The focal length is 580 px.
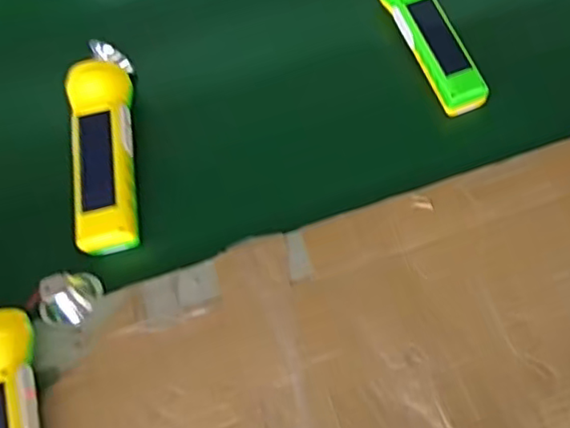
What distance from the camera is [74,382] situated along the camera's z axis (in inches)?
18.36

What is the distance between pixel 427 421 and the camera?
0.418 metres

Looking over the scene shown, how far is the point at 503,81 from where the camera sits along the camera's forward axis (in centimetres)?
98.9

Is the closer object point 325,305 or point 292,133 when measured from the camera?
point 325,305

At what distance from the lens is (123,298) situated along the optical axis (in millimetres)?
487

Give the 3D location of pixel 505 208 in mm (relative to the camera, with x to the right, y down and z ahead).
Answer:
(187, -4, 463)

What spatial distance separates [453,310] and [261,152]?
63.9 centimetres

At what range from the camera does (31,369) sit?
0.456 meters

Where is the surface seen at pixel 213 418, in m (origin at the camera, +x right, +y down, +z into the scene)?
(-0.044, 0.141, 0.444)

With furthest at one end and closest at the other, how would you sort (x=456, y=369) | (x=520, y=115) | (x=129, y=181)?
(x=520, y=115) > (x=129, y=181) > (x=456, y=369)

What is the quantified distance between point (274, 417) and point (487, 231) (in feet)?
0.700

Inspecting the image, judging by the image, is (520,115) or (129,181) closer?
(129,181)

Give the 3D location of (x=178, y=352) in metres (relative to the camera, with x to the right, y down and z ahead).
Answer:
(-0.073, 0.099, 0.464)

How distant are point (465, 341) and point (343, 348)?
0.091 meters

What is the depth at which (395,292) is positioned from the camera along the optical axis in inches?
17.82

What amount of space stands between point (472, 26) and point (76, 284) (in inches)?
31.52

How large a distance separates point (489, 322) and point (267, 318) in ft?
0.555

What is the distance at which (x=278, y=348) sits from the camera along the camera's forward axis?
451 millimetres

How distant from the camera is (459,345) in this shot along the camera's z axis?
431 mm

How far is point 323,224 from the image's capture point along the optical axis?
0.488 meters

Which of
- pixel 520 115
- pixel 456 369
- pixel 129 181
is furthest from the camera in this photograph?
pixel 520 115

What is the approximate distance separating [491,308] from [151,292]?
263mm
